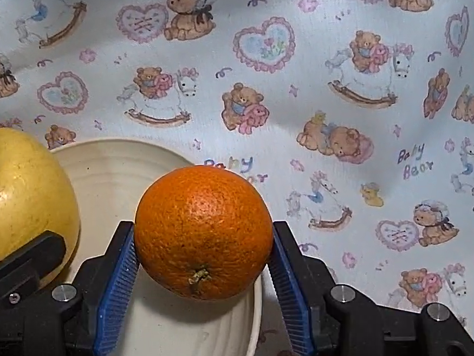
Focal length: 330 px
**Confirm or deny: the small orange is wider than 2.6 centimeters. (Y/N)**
Y.

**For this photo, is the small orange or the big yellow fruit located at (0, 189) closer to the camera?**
The small orange.

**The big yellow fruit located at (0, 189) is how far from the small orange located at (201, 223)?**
Roughly 9.4 centimeters.

